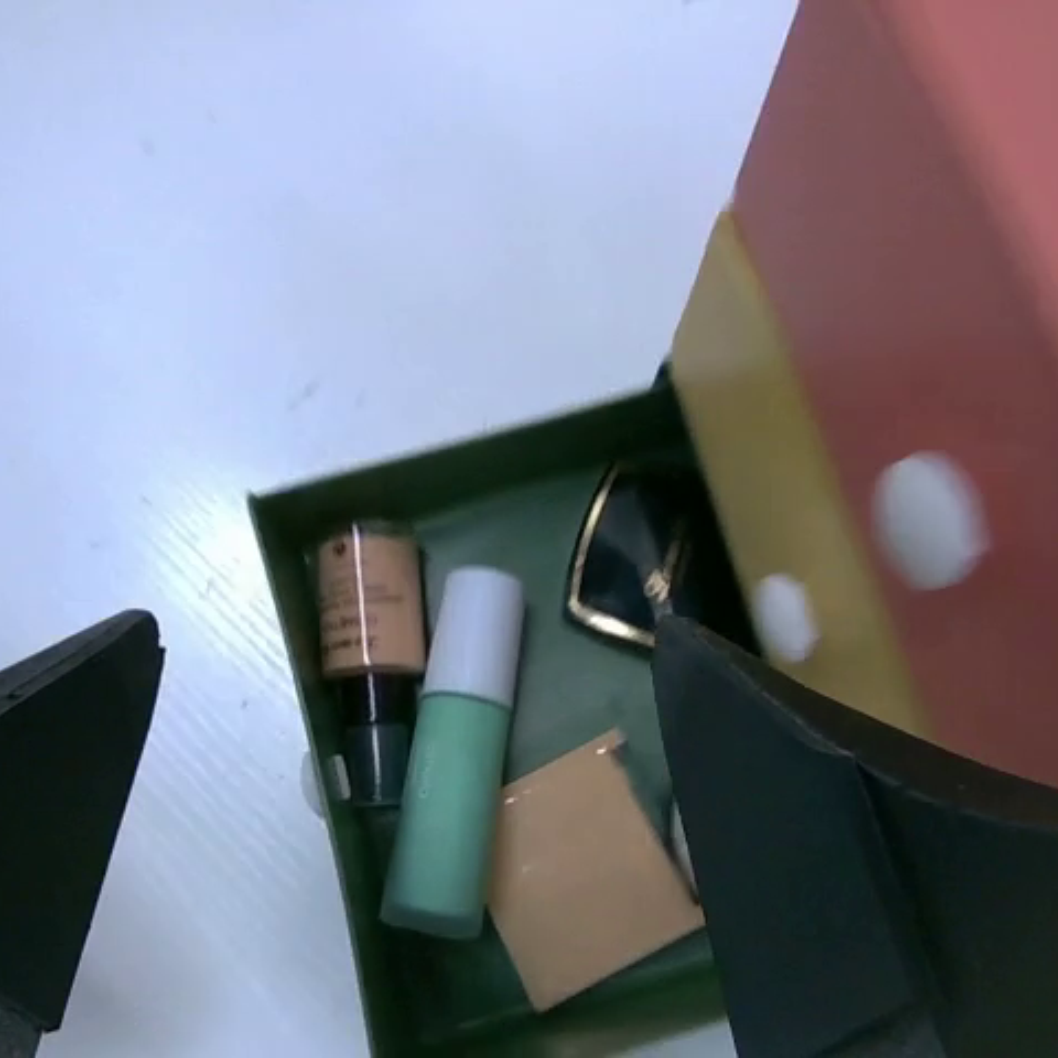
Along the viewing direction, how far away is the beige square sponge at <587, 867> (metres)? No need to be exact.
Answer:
0.29 m
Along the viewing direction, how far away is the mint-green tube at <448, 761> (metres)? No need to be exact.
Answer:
0.27 m
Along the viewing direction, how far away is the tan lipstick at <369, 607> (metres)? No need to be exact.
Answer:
0.29 m
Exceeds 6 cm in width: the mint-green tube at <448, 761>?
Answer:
No
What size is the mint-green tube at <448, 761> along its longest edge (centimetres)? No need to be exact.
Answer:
11 cm
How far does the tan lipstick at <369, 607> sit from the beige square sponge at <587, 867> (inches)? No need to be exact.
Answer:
4 in
